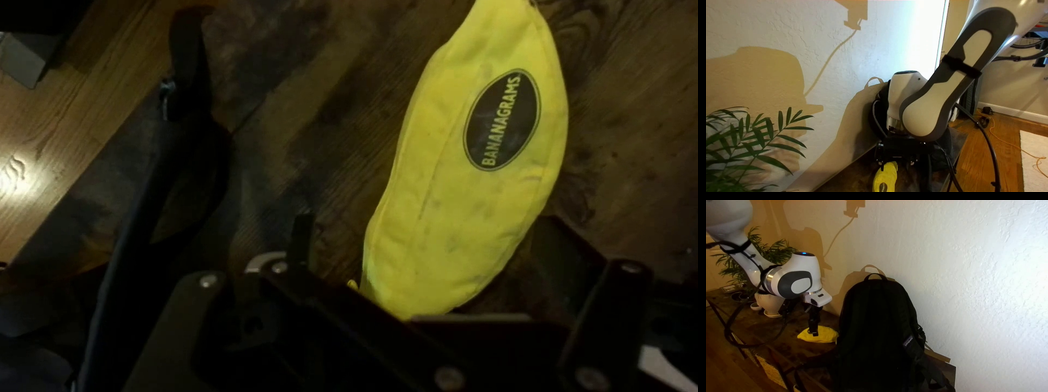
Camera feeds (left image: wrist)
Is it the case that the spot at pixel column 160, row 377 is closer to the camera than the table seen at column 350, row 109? yes
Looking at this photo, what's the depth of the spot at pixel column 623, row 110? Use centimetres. 24.9
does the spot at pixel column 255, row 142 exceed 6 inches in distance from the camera yes
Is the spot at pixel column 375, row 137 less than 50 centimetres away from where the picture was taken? yes
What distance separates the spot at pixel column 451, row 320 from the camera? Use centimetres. 9.7
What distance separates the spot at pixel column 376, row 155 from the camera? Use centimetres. 25.0
